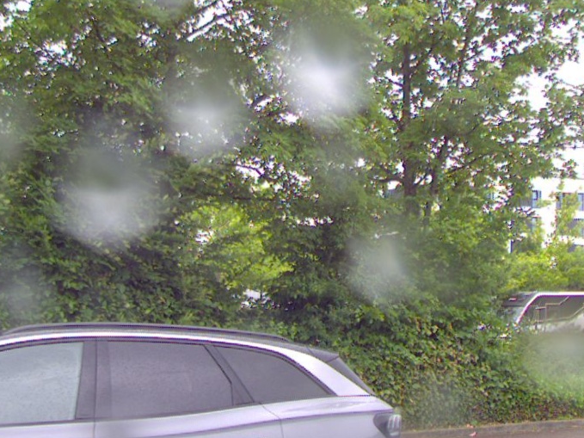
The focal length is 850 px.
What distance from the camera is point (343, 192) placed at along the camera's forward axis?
1133cm

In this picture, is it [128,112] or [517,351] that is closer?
[128,112]

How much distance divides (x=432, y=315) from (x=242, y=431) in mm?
7872

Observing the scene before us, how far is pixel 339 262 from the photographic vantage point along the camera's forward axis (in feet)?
38.5

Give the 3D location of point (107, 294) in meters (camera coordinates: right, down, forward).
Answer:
(-1.91, 0.75, 8.61)

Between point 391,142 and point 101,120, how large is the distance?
6022 mm

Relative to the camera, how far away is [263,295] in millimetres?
11790

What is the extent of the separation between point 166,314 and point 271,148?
2.08m

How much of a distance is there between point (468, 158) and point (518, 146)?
2311 millimetres

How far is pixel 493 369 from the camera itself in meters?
12.0

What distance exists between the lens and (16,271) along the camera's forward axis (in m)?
8.29

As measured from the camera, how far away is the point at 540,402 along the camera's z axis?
40.7 feet

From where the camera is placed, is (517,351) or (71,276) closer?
(71,276)

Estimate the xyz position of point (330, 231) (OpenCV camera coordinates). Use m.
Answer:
(0.48, 0.16, 11.25)

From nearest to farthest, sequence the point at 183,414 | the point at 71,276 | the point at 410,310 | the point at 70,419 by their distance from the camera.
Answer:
the point at 70,419
the point at 183,414
the point at 71,276
the point at 410,310

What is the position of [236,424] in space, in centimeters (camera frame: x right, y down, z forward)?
(-28, 101, 425)

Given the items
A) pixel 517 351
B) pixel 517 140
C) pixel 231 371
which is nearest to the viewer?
pixel 231 371

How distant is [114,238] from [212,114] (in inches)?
75.5

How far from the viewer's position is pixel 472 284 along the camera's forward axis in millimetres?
12904

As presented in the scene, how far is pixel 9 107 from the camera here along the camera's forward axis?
10043 mm

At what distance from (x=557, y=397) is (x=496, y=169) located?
419 cm

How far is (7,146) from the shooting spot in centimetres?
1141

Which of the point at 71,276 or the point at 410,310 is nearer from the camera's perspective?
the point at 71,276
